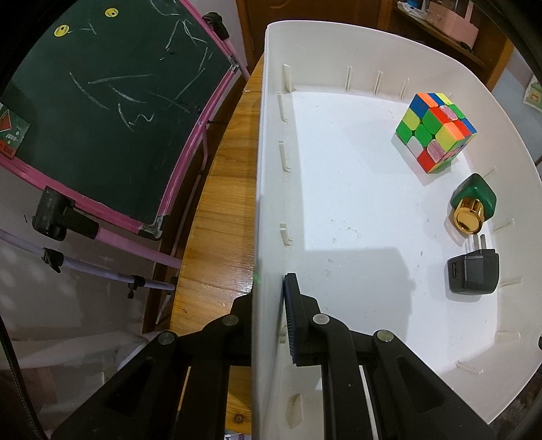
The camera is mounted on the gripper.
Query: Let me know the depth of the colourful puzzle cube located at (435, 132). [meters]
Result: 0.121 meters
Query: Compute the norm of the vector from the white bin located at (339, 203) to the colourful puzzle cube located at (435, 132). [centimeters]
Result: 11.1 centimeters
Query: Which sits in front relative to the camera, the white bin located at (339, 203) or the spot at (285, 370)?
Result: the spot at (285, 370)
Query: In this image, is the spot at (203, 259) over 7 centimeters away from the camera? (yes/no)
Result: yes
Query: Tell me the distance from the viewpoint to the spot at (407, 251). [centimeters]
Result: 13.5 centimeters
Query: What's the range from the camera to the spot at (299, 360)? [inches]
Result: 2.5 inches
